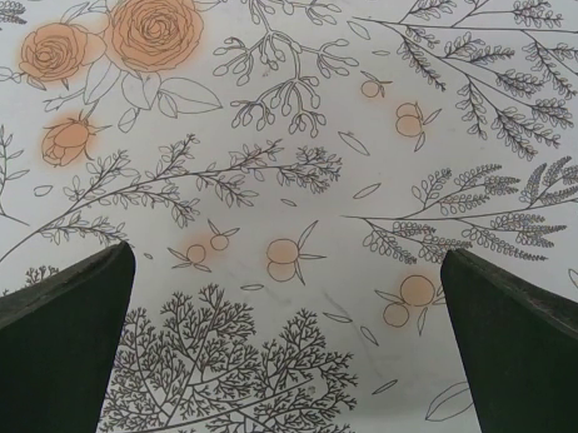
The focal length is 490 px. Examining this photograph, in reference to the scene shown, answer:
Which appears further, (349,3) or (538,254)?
(349,3)

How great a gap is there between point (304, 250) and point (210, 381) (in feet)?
0.175

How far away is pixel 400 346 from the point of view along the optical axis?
0.165 meters

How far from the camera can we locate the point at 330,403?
0.531ft

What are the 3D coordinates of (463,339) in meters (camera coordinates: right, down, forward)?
(0.047, 0.033, 0.132)

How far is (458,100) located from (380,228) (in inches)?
2.27

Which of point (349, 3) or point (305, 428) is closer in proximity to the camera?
point (305, 428)

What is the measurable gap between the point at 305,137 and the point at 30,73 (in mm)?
112

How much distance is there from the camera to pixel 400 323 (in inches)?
6.54

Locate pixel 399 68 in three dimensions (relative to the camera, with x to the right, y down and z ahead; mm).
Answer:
(43, -57, 186)

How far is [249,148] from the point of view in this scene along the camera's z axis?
0.182 metres

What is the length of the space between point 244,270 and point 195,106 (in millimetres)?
65

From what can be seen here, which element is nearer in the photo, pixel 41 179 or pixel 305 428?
pixel 305 428

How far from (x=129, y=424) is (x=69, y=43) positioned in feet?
0.478

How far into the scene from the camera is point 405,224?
17.3 cm

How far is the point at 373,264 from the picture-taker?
0.560 feet

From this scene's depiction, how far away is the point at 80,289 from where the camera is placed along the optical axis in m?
0.114

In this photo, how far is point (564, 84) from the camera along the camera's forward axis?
0.598 ft

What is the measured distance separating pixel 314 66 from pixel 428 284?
0.300 ft

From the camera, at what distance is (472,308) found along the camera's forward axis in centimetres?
12.5

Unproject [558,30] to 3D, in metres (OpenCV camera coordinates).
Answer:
(0.105, -0.073, 0.187)
